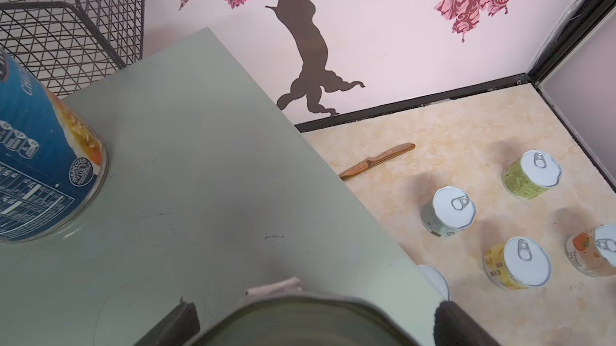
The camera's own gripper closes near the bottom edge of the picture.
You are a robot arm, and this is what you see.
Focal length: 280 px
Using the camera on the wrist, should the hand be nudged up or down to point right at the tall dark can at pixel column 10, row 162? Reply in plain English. In the camera picture, the jaws need to travel toward the tall dark can at pixel column 10, row 162 by going up.
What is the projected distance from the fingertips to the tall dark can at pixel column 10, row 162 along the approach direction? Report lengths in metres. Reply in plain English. The forward distance from the fingertips along the gripper's axis to the tall dark can at pixel column 10, row 162 is 0.059 m.
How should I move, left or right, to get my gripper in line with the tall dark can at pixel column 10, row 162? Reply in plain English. For alignment with the tall dark can at pixel column 10, row 162, the direction of travel is left.
